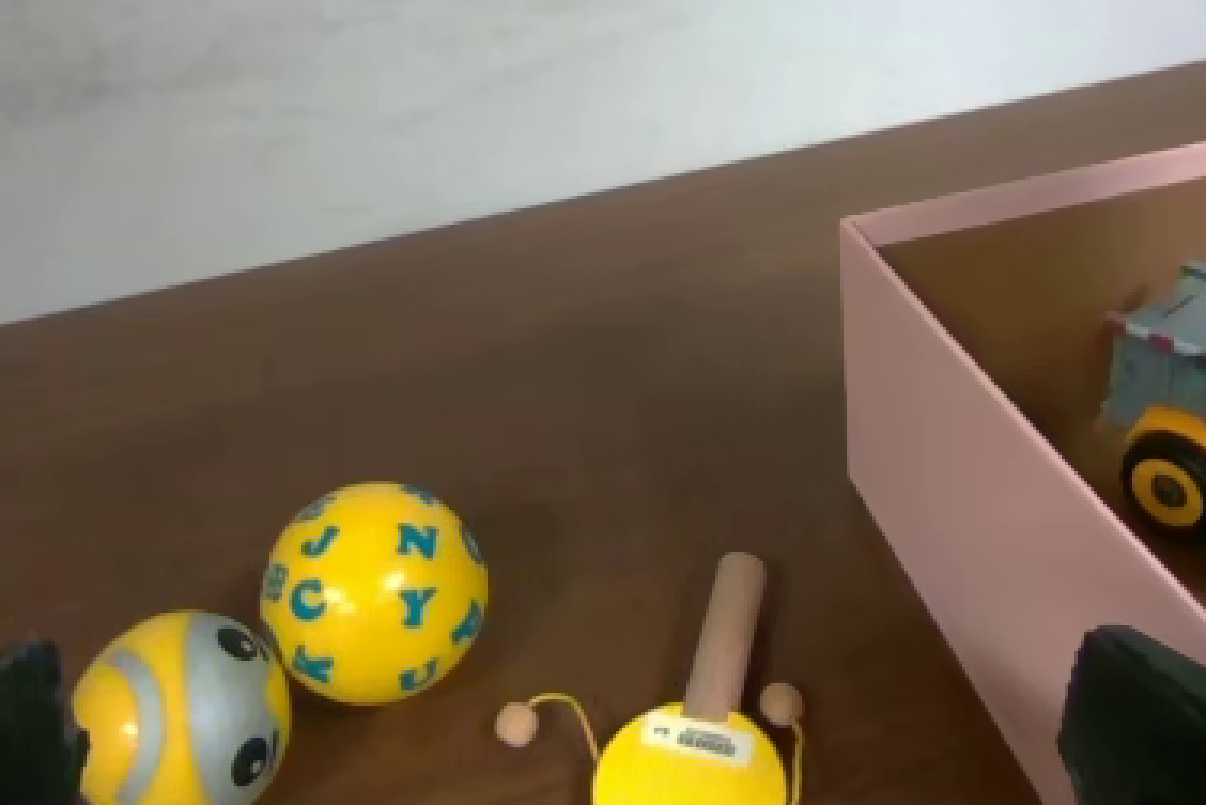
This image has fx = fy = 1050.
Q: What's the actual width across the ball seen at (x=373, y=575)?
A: roughly 6.1 cm
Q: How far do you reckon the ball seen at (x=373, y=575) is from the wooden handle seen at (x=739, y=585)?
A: roughly 10.9 cm
